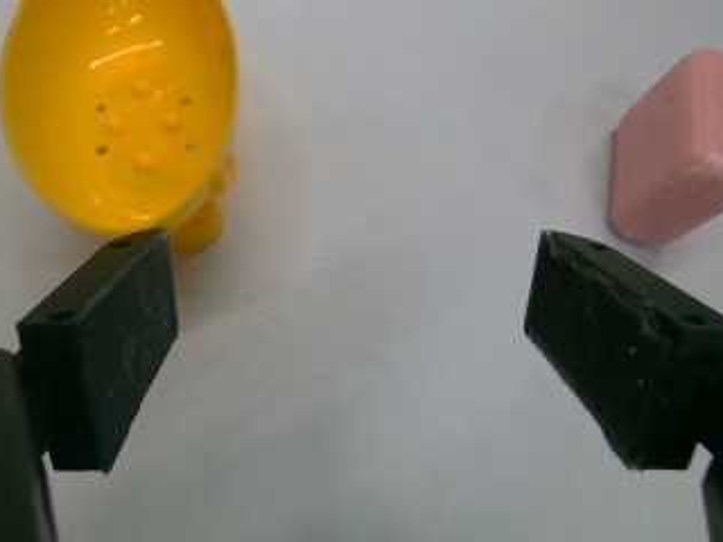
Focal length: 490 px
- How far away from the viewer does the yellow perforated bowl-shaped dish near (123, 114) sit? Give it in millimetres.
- Its depth is about 179 millimetres.
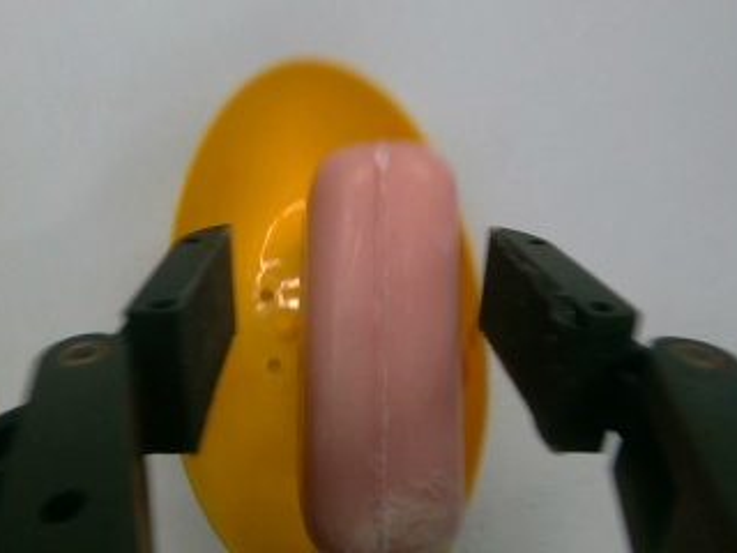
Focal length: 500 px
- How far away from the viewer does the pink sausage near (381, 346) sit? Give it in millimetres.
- Its depth is about 98 millimetres.
